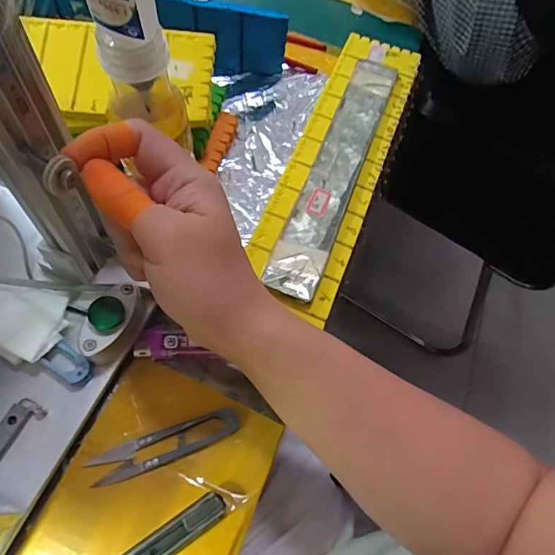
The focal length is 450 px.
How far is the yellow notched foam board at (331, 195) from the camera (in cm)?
40.9
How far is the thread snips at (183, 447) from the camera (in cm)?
31.0
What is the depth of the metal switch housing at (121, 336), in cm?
31.0
